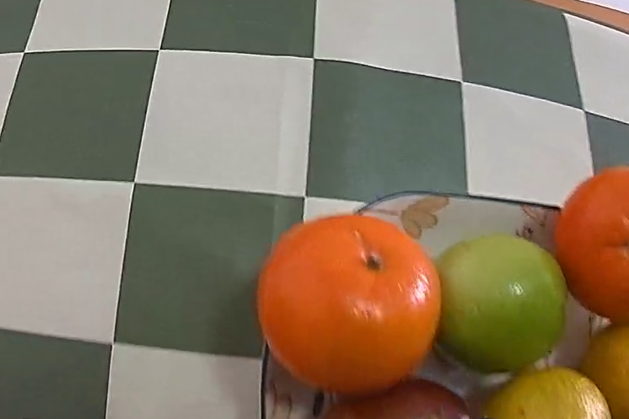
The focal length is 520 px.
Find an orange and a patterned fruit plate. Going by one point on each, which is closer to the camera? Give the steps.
Orange: at (350, 291), depth ≈ 15.3 cm
Patterned fruit plate: at (439, 222), depth ≈ 21.1 cm
Compare the depths: 15.3 < 21.1
Closer: orange
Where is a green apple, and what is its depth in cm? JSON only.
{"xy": [504, 294], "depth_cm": 16.9}
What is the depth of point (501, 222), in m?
0.208
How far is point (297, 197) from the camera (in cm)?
23.5
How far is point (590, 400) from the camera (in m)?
0.158
